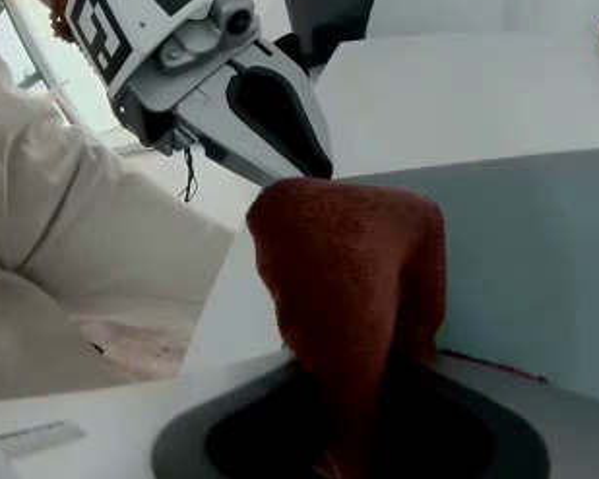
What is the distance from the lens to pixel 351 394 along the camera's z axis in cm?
8.3

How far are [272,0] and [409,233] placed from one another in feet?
6.01

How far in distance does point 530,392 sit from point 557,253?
0.10 m

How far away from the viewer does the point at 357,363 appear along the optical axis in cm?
8.3

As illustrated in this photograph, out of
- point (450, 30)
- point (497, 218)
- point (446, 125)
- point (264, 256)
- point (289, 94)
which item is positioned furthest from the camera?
point (450, 30)

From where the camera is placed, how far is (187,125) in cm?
15.6

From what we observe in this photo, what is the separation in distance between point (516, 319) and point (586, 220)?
83 millimetres

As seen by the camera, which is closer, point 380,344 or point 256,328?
point 380,344

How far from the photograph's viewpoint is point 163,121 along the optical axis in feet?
0.54

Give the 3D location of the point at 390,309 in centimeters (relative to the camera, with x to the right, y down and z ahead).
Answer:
(2.8, 2.2, 8.7)

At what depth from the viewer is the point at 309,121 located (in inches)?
7.76

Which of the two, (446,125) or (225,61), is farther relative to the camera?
(446,125)

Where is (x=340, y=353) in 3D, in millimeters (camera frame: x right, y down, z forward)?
(11, 34, 84)

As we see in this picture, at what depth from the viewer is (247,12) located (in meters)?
0.14

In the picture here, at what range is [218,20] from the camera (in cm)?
14.0

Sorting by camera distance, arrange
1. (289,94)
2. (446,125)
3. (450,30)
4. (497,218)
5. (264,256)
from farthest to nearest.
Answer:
(450,30) → (446,125) → (289,94) → (497,218) → (264,256)

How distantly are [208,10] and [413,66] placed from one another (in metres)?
0.27

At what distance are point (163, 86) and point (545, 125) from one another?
288mm

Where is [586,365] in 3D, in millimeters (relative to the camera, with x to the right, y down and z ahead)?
(118, 59, 85)

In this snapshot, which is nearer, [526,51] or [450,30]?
[526,51]

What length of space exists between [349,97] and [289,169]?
16.7 centimetres

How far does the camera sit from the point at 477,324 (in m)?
0.12

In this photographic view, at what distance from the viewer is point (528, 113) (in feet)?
0.65
